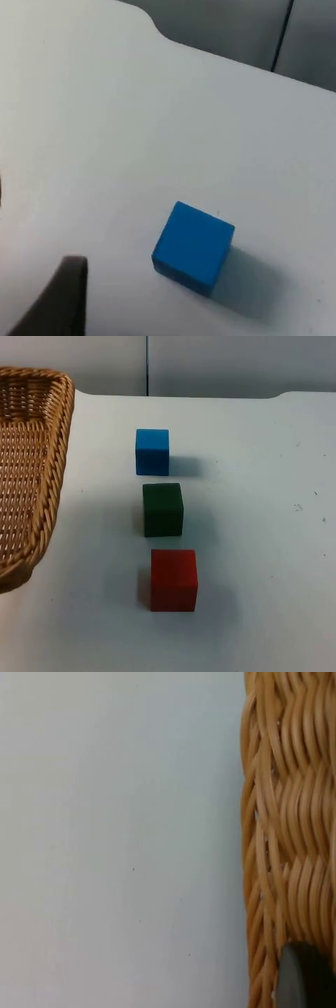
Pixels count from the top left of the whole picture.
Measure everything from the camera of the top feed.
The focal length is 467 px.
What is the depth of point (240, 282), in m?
0.39
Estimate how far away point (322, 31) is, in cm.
50.7
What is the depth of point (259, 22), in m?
0.54
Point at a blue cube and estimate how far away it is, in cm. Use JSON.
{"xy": [192, 248], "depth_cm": 36.0}
